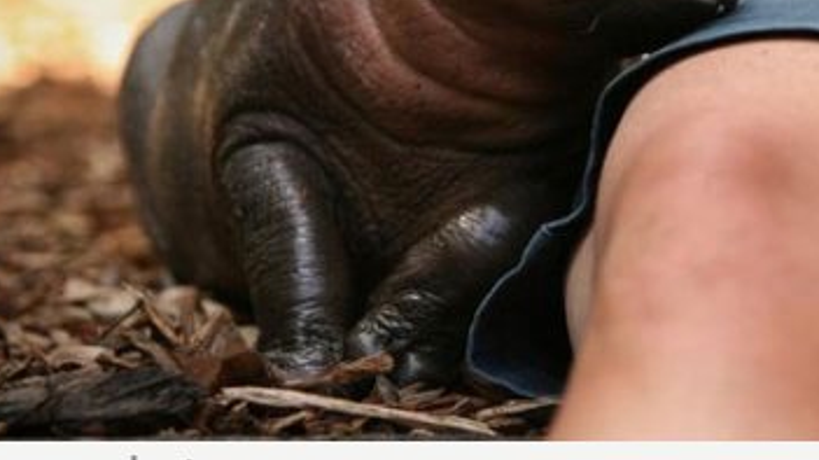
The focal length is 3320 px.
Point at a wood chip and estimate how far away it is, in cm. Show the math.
Position in the image: (355, 409)
Edges: (222, 391), (493, 430)
Size in pixels = sqrt((493 - 222)^2 + (430 - 391)^2) = 274 px
Real size ≈ 8.5 cm
Distance from the camera = focal length * real size / size in pixels = 3320 * 8.5 / 274 = 103.0 cm
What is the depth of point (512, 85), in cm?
109.6
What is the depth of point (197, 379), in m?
1.033
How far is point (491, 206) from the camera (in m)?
1.104
